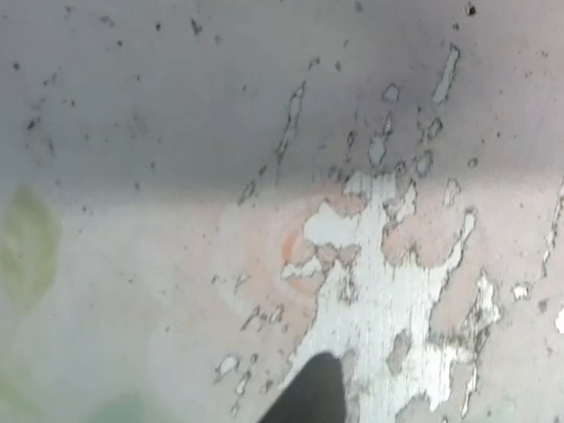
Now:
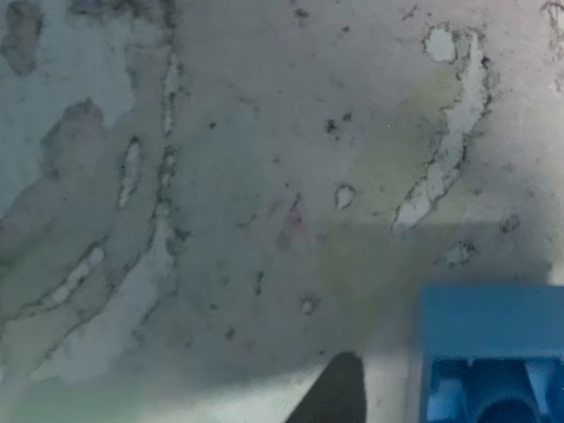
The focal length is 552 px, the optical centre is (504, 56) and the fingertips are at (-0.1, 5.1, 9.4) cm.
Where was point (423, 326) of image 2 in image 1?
out of view
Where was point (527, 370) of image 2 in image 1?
out of view
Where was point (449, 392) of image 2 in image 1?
out of view
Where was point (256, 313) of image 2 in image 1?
out of view
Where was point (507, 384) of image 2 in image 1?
out of view
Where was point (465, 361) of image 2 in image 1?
out of view
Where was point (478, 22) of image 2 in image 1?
out of view
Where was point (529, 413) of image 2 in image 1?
out of view
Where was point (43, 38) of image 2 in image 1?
[409, 354]
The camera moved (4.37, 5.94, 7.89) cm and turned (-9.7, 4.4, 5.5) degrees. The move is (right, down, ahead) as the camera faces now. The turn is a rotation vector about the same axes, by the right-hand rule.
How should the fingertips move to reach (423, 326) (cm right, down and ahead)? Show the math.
Same point in image 1: out of view, so can't triangulate
Estimated depth ≈ 9.9 cm
Right of the camera ≈ -1.5 cm
Down from the camera ≈ 4.5 cm
From the fingertips = (right, down, depth) − fingertips = (-1.5, 4.5, 9.9) − (-0.1, 5.1, 9.4) = (-1.4, -0.6, 0.5) cm
Between the fingers? maybe
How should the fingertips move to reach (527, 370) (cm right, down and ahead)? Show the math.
Same point in image 1: out of view, so can't triangulate
Estimated depth ≈ 9.9 cm
Right of the camera ≈ 0.4 cm
Down from the camera ≈ 5.2 cm
From the fingertips = (right, down, depth) − fingertips = (0.4, 5.2, 9.9) − (-0.1, 5.1, 9.4) = (0.5, 0.1, 0.5) cm
Between the fingers? yes
